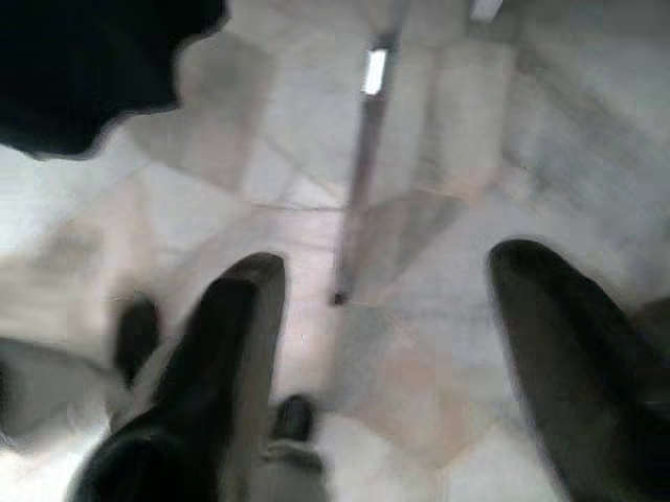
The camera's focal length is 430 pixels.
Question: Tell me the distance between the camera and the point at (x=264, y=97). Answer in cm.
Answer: 71.7

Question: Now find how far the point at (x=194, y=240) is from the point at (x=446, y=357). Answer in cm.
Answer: 43.7

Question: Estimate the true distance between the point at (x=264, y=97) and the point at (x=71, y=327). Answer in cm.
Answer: 48.2

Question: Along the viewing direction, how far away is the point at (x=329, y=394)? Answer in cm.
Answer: 64.8

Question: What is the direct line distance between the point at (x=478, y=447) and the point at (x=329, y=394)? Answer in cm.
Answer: 24.0

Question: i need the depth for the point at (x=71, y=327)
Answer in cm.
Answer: 66.1

